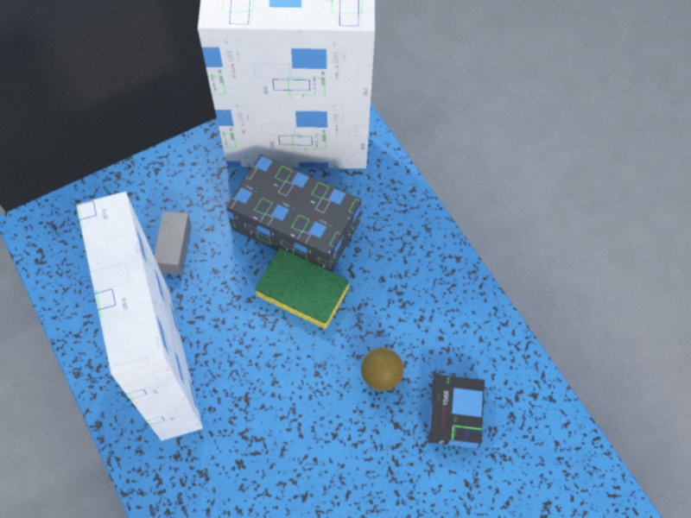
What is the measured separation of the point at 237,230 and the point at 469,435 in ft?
1.426

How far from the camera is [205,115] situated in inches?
64.44

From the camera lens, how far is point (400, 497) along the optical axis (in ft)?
3.595

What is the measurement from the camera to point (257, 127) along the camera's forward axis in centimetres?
120.6

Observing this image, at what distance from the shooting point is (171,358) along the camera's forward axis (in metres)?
0.951

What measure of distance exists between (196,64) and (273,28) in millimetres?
517

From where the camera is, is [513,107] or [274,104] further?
[513,107]

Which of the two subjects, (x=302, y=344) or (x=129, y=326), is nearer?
(x=129, y=326)

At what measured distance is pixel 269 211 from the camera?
3.902ft

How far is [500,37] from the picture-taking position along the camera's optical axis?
7.659 ft

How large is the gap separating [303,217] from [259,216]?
0.060m

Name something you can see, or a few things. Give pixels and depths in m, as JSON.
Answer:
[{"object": "box", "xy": [137, 317], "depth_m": 0.894}]

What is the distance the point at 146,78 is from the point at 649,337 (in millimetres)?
1241

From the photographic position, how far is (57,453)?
1843 mm

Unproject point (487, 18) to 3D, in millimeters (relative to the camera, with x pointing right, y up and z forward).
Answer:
(386, 654, 2362)

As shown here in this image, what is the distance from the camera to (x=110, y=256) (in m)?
0.924

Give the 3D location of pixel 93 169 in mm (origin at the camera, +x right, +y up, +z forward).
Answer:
(-463, 164, 1598)
